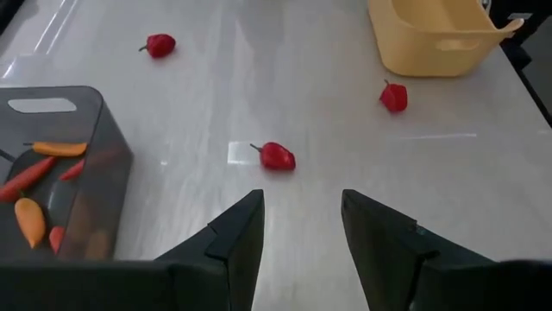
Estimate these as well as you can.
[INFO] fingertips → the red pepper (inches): 7
